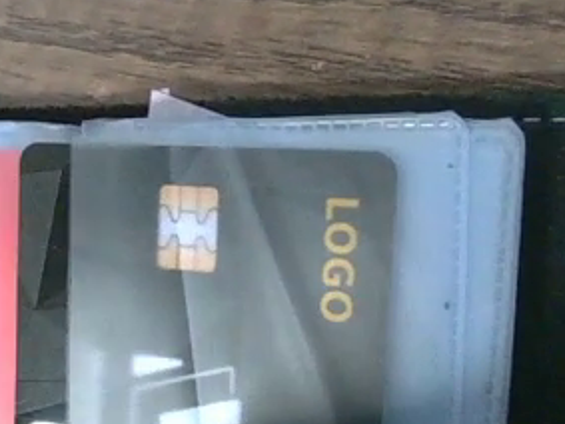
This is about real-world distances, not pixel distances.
how far between pixel column 338, row 327 and pixel column 466, row 409
Answer:
1.7 centimetres
how far between pixel column 450, row 47 and pixel column 8, row 215
Answer:
6.7 centimetres
how far between pixel column 380, row 223 and pixel column 132, row 33
Answer:
5.4 centimetres
depth from camera for pixel column 380, row 223
Answer:
9.3 centimetres
